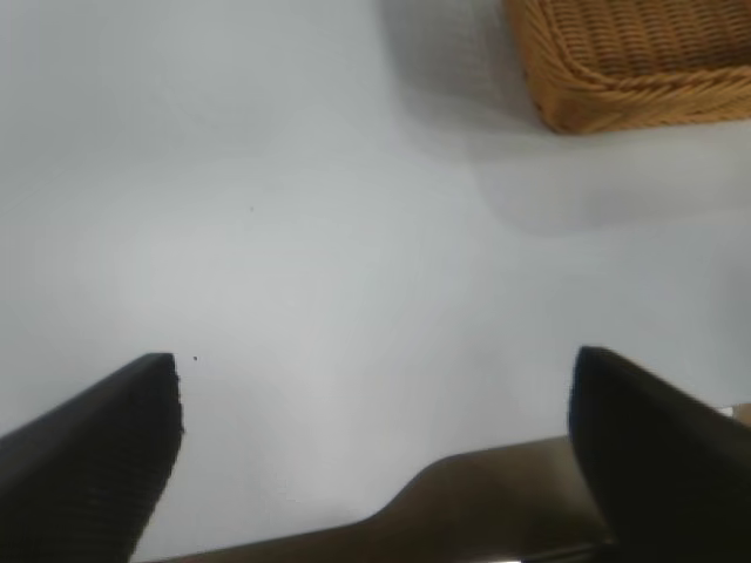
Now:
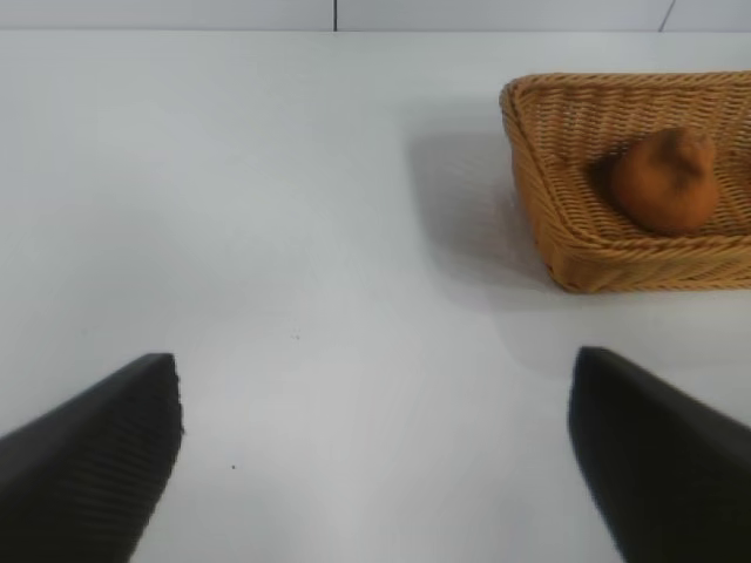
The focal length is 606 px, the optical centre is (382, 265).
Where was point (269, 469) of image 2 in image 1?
[233, 356]
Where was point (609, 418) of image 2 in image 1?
on the gripper
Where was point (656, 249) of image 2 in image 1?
[668, 87]
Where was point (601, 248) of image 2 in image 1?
[604, 89]
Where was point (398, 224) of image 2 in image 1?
[361, 56]
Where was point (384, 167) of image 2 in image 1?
out of view
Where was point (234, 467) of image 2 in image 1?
[194, 356]
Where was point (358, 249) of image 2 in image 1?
[315, 90]
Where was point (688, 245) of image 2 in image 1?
[706, 80]
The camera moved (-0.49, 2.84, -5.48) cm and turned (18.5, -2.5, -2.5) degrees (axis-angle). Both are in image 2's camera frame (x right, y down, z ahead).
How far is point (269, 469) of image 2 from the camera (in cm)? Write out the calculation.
In image 1: (233, 356)
Lens distortion: small
Without the rotation = (233, 356) rotated by (-18.5, 2.5, 2.5) degrees = (238, 565)
Parallax in y = 565 - 469 = 96 px
Pixels from centre = 565 - 265 = 300 px
Depth = (focal length * move down - pixels from centre * move ahead) / parallax = (606 * 2.84 - 300 * (-5.48)) / 96 = (1721.04 - (-1644)) / 96 = 3365.04 / 96 = 35.1 cm
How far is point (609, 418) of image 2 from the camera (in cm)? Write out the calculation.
In image 1: it moves with the camera, so can't triangulate
Estimated depth: about 10.7 cm
